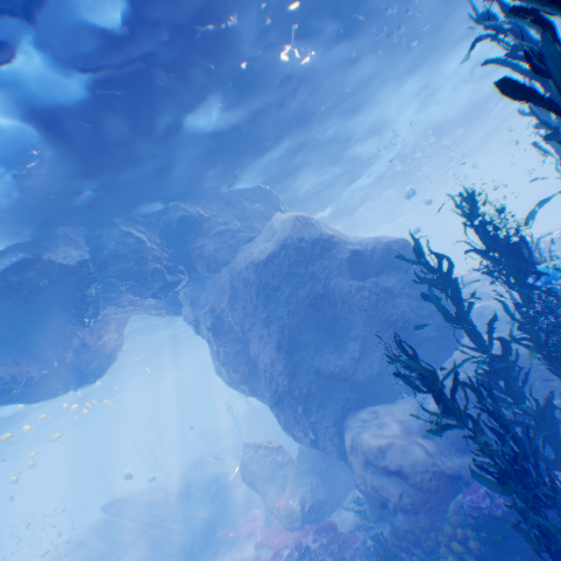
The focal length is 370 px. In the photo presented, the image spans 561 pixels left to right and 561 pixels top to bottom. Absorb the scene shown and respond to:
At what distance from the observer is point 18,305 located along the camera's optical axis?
11.3 m

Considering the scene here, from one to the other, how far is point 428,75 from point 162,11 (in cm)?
1281

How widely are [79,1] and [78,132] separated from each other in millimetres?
2817

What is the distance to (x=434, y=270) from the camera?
6.62m

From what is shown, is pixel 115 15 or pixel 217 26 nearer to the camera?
pixel 115 15

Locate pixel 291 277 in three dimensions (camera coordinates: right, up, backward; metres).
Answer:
(0.39, 0.06, -12.26)

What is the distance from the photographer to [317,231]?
11.9m

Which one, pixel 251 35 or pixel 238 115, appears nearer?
pixel 251 35

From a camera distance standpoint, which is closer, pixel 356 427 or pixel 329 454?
pixel 356 427

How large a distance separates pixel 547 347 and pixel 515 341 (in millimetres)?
563

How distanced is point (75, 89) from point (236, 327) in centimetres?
819

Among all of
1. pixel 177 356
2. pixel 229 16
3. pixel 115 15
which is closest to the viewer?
pixel 115 15

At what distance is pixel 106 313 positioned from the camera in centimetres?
1412

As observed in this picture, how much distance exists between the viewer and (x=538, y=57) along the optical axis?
7.98 ft

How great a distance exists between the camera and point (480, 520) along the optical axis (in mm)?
7116

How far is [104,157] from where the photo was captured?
32.3ft

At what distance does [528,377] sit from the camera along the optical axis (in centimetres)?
1029

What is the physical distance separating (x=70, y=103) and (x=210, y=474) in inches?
935

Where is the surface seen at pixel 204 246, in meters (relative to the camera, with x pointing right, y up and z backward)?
(-2.68, 1.17, -13.46)

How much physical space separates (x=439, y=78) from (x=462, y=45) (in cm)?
165

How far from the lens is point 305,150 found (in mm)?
15982

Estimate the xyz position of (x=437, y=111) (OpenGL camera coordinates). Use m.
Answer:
(8.64, 9.22, -20.83)

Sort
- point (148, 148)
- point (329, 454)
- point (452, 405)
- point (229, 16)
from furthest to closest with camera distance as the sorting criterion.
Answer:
1. point (329, 454)
2. point (148, 148)
3. point (229, 16)
4. point (452, 405)
